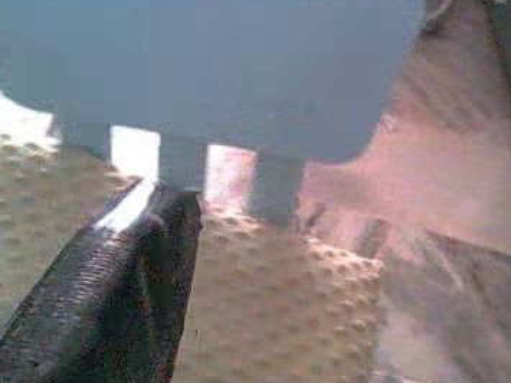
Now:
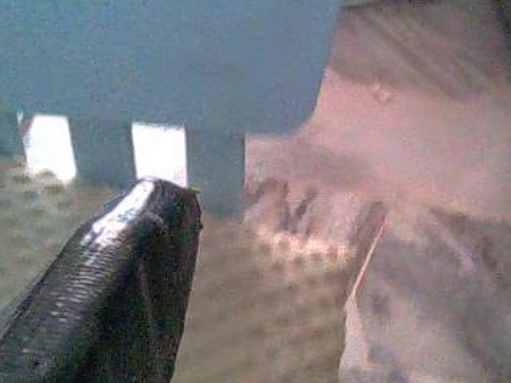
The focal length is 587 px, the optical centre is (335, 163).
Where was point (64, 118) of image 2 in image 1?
[157, 134]
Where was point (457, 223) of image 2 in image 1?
[450, 247]
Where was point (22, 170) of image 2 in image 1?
[116, 173]
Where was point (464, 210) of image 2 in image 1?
[457, 236]
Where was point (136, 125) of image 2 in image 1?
[213, 145]
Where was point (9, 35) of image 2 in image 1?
[126, 63]
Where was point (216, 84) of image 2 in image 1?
[289, 117]
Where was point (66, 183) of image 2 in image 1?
hidden
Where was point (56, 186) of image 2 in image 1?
hidden
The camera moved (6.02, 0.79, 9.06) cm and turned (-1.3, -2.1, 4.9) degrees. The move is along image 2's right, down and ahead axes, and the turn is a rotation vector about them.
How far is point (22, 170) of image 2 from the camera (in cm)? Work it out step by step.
Same point in image 1: (116, 173)
Lens distortion: small
Without the rotation = (116, 173) rotated by (1.3, 2.1, -4.9) degrees = (141, 177)
Parallax in x = 141 - 22 = 119 px
Pixels from centre = 141 - 335 = -194 px
Depth = (focal length · move right - pixels from centre · move ahead) / parallax = (587 · 6.02 - (-194) · 9.06) / 119 = (3533.74 - (-1757.64)) / 119 = 5291.38 / 119 = 44.5 cm
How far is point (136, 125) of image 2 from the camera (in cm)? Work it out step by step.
Same point in image 1: (213, 145)
Lens distortion: small
Without the rotation = (213, 145) rotated by (1.3, 2.1, -4.9) degrees = (234, 141)
Parallax in x = 234 - 136 = 98 px
Pixels from centre = 234 - 335 = -101 px
Depth = (focal length · move right - pixels from centre · move ahead) / parallax = (587 · 6.02 - (-101) · 9.06) / 98 = (3533.74 - (-915.06)) / 98 = 4448.8 / 98 = 45.4 cm
